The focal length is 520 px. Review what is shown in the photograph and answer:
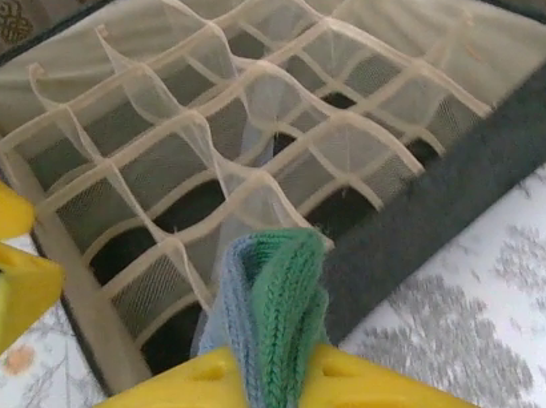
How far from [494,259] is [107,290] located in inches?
9.91

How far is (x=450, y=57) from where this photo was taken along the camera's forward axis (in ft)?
1.14

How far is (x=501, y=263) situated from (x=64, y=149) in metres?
0.34

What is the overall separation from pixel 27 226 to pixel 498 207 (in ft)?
0.96

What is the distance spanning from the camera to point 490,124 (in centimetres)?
27.6

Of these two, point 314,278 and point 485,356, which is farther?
point 485,356

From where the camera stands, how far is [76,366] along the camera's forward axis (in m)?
0.35

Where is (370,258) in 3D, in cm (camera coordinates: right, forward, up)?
(5.0, 26.9, -2.8)

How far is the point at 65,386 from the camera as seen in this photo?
33.9 centimetres

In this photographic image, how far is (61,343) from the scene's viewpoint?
1.175ft

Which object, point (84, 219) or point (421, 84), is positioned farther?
point (84, 219)

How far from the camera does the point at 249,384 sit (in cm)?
7.5

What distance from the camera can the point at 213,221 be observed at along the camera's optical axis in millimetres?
291

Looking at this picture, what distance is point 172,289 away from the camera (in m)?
0.35

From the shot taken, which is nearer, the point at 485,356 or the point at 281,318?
the point at 281,318

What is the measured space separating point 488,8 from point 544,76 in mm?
73

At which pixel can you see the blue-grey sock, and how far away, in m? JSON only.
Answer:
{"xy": [269, 294], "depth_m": 0.087}

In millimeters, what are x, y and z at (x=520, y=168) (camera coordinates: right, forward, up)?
(162, 340, 24)
